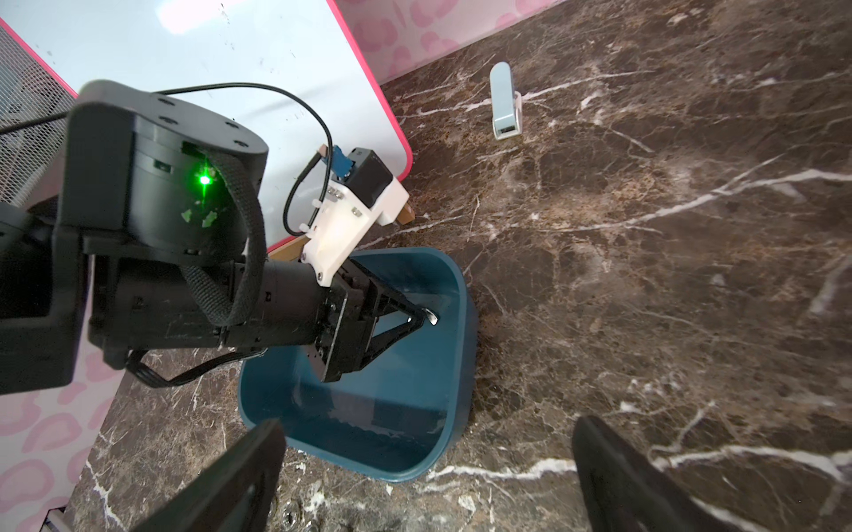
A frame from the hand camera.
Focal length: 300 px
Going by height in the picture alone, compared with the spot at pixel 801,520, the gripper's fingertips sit higher.
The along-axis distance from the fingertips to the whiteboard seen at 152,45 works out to 261 mm.
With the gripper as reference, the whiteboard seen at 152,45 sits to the left.
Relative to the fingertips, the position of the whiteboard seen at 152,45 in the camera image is higher.
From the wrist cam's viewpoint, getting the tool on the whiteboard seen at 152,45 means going up.
